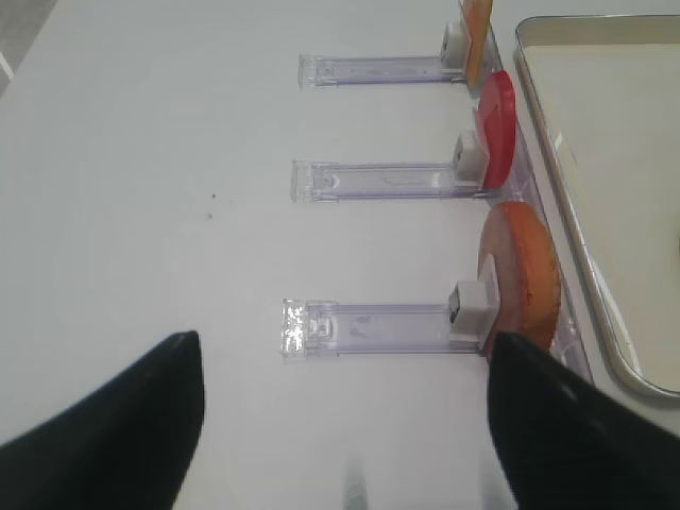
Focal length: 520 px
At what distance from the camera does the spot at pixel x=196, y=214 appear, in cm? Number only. 35.9
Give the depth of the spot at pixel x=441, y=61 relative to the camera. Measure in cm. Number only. 41.8
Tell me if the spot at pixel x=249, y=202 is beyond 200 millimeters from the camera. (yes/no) Yes.
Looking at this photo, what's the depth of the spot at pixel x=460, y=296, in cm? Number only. 25.9
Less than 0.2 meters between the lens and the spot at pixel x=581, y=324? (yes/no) No.
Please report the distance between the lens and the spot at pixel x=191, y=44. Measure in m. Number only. 0.459
